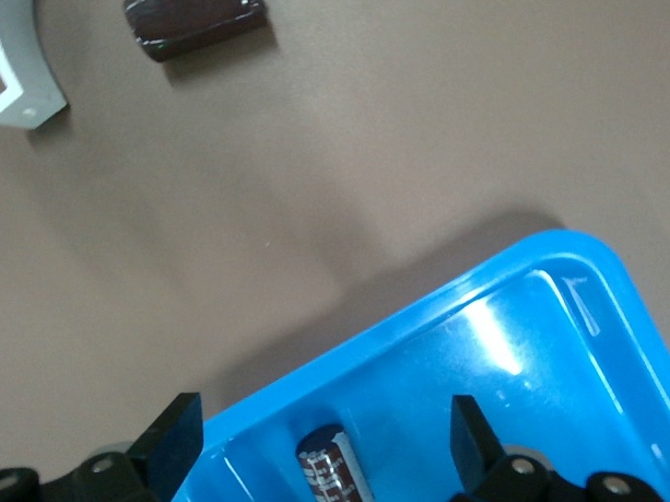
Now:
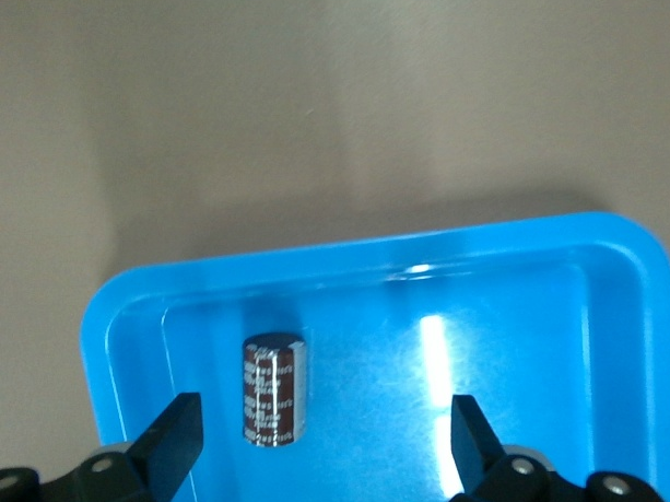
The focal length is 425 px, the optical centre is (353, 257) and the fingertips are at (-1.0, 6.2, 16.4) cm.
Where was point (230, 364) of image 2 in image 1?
[293, 473]
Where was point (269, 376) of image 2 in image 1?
[327, 474]
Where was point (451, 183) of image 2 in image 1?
[408, 249]
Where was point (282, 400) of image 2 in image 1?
[346, 488]
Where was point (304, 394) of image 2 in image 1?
[361, 473]
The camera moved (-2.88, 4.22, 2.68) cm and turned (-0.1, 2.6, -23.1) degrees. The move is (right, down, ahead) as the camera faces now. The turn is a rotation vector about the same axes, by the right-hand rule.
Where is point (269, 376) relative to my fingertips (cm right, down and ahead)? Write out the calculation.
Same point in image 1: (327, 474)
Lens distortion: small
Without the rotation = (327, 474) rotated by (0.1, -2.6, 23.1) degrees = (224, 443)
Parallax in y = 443 − 376 = 67 px
Pixels from centre = 443 − 257 = 186 px
Depth = (focal length × move down − pixels from centre × move ahead) / parallax = (425 × 4.22 − 186 × 2.68) / 67 = (1793.5 − 498.48) / 67 = 1295.02 / 67 = 19.3 cm
Right of the camera = (x − centre x) × depth / focal length = (269 − 353) × 19.3 / 425 = -3.8 cm
Down from the camera = (y − centre y) × depth / focal length = (376 − 257) × 19.3 / 425 = 5.4 cm
From the fingertips = (right, down, depth) − fingertips = (-3.8, 5.4, 19.3) − (-1.0, 6.2, 16.4) = (-2.8, -0.8, 2.9) cm
Between the fingers? no
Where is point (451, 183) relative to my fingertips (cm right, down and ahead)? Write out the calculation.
Same point in image 1: (408, 249)
Lens distortion: small
Without the rotation = (408, 249) rotated by (0.1, -2.6, 23.1) degrees = (388, 267)
Parallax in y = 267 − 183 = 84 px
Pixels from centre = 267 − 257 = 10 px
Depth = (focal length × move down − pixels from centre × move ahead) / parallax = (425 × 4.22 − 10 × 2.68) / 84 = (1793.5 − 26.8) / 84 = 1766.7 / 84 = 21.0 cm
Right of the camera = (x − centre x) × depth / focal length = (451 − 353) × 21.0 / 425 = 4.8 cm
Down from the camera = (y − centre y) × depth / focal length = (183 − 257) × 21.0 / 425 = -3.7 cm
From the fingertips = (right, down, depth) − fingertips = (4.8, -3.7, 21.0) − (-1.0, 6.2, 16.4) = (5.8, -9.9, 4.6) cm
Between the fingers? no
